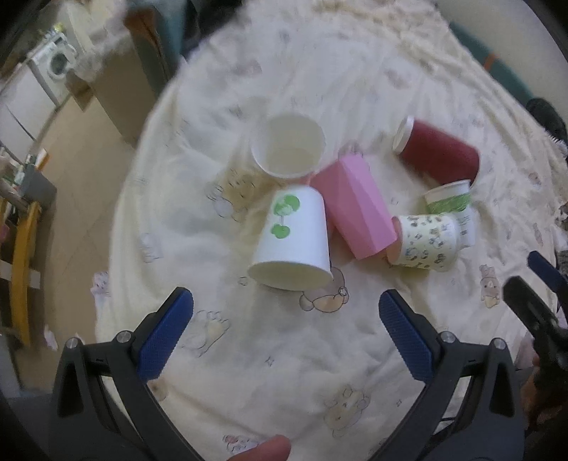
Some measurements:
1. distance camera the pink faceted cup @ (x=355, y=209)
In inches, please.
7.6 in
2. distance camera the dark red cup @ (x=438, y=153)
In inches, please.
8.9 in
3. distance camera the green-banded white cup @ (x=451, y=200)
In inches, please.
8.1 in
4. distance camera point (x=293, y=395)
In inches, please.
5.9 in
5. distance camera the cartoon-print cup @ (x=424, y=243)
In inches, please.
7.2 in
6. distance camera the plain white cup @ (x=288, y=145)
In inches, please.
7.6 in
